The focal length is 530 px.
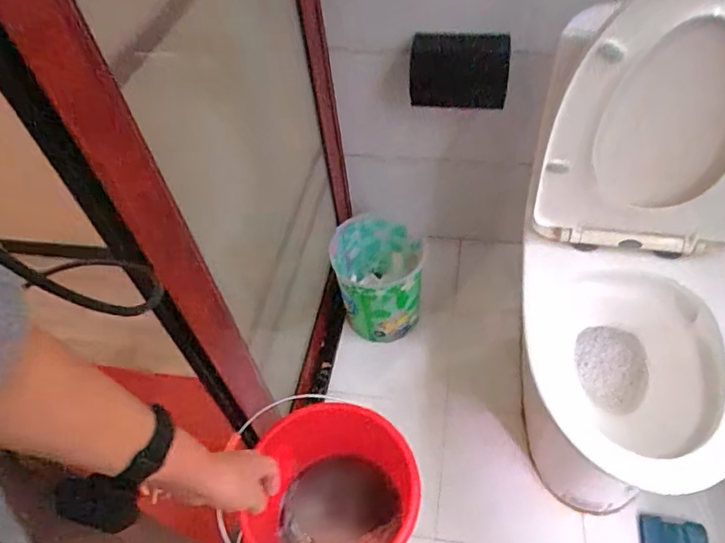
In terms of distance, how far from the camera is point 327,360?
4.471ft

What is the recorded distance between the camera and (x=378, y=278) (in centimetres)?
148.6

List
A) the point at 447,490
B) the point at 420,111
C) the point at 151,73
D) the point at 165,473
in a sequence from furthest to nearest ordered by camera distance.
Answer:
the point at 420,111 → the point at 447,490 → the point at 151,73 → the point at 165,473

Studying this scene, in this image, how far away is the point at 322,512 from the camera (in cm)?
103.4

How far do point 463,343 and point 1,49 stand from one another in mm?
1366

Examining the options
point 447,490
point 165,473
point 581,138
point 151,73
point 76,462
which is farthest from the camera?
point 447,490

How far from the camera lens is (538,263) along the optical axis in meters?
1.064

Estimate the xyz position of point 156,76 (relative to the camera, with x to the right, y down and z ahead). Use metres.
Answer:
(-0.402, -0.380, 1.039)

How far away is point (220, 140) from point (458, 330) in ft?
2.861

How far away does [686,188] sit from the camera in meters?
0.909

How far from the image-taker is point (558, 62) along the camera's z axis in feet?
2.880

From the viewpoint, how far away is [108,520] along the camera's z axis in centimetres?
45.9

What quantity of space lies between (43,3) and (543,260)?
2.976 ft

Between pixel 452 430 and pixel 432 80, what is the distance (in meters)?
0.818

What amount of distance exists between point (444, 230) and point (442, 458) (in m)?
0.667

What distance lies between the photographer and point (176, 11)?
85.4cm

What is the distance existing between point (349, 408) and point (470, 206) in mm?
756

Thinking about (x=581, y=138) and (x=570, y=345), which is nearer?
(x=581, y=138)

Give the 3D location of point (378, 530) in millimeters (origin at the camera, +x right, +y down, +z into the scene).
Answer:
(31, 496, 1004)

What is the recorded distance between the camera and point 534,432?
1167 millimetres

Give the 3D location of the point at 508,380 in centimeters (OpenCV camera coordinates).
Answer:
(42.3, 31.8, 151.2)

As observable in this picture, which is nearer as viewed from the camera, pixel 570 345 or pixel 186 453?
pixel 186 453

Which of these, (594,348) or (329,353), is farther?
(329,353)
